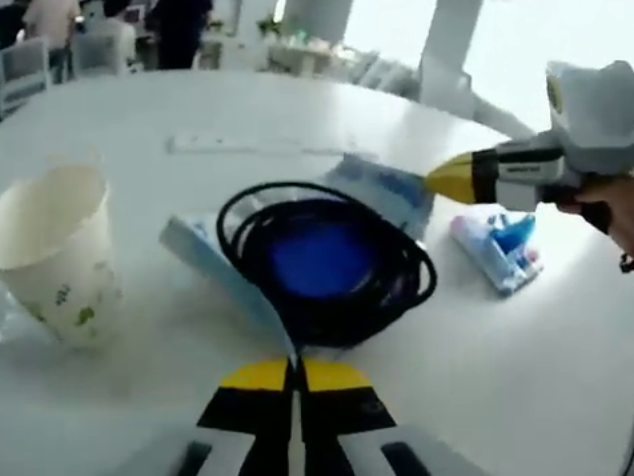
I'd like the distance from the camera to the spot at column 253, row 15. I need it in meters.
I'd estimate 3.942 m.
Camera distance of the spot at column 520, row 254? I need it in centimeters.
It's about 27.9 cm away.
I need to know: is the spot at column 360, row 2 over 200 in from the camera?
no
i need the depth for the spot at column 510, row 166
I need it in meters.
About 0.163 m from the camera.
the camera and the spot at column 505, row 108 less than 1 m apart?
no
